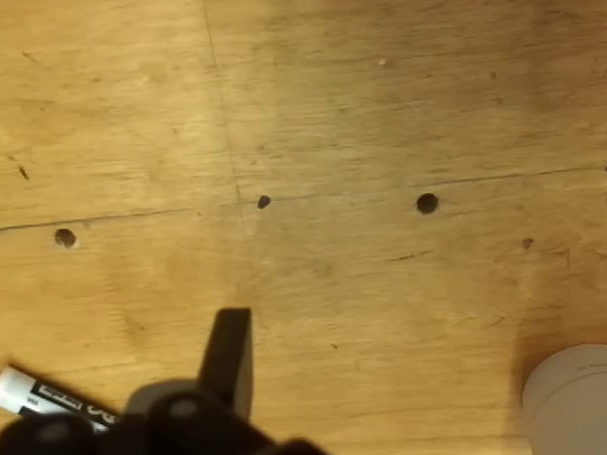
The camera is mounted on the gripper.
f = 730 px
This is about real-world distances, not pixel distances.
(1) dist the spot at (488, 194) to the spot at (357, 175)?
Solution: ~5.7 centimetres
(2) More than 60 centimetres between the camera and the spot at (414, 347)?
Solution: No
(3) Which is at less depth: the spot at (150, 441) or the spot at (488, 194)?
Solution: The spot at (150, 441)
